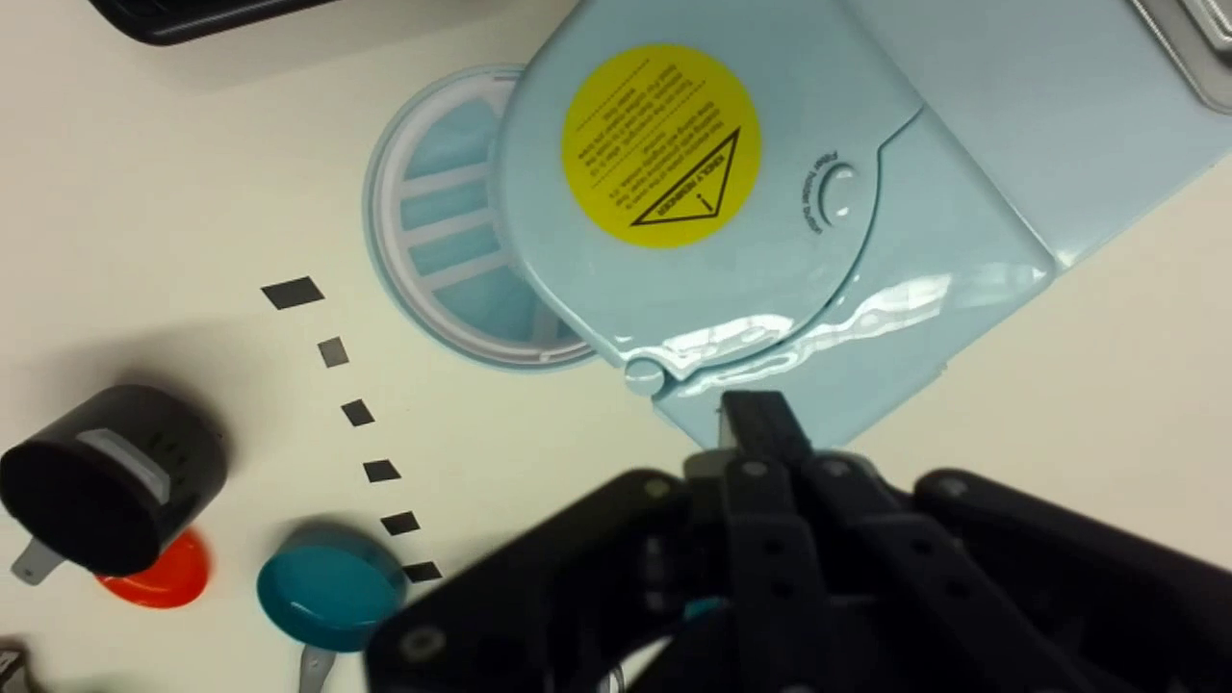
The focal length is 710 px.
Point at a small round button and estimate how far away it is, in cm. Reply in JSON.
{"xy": [837, 195], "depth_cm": 23.0}
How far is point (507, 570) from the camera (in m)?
0.100
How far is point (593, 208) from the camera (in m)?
0.240
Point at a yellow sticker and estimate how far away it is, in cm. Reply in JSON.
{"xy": [660, 144], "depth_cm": 22.9}
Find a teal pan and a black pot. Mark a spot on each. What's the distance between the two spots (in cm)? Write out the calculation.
Teal pan: pixel (332, 592), depth ≈ 58.0 cm
Black pot: pixel (116, 472), depth ≈ 44.1 cm
Difference across the image ≈ 14.6 cm
Depth difference = 58.0 − 44.1 = 13.9 cm
Straight-line distance = √(difference across the image² + depth difference²) = √(14.6² + 13.9²) = 20.2 cm
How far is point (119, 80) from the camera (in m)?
0.433
